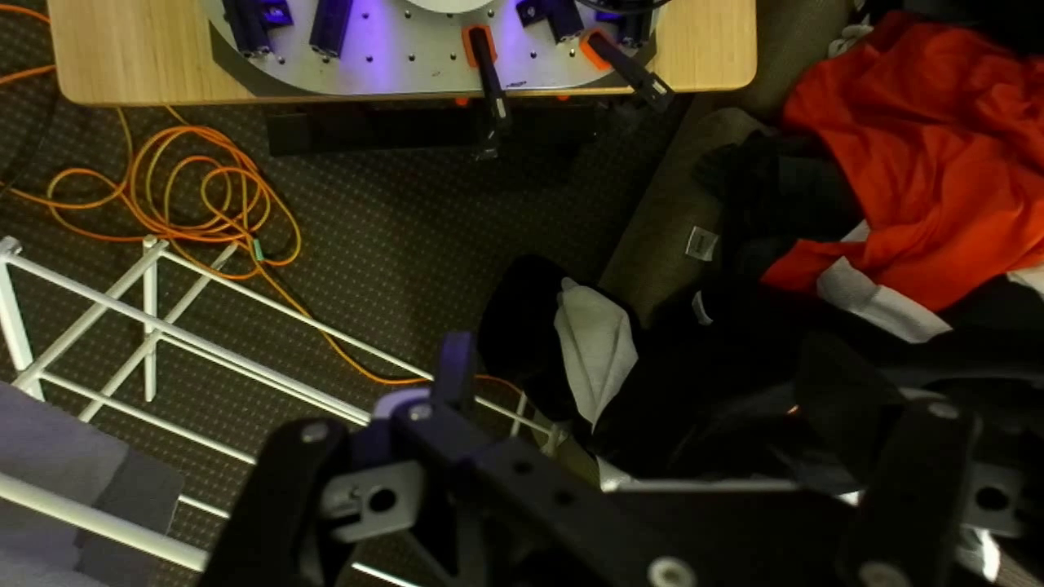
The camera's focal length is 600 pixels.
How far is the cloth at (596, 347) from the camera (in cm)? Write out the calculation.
Actual size ≈ 9.4 cm
Edges: (563, 355), (631, 339)
Size in the image = √((631 - 563)² + (355 - 339)²) = 70 px
Distance = focal length · actual size / size in the image = 600 · 9.4 / 70 = 80.6 cm
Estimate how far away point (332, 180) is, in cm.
127.3
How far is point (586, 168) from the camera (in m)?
1.36
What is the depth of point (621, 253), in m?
1.12
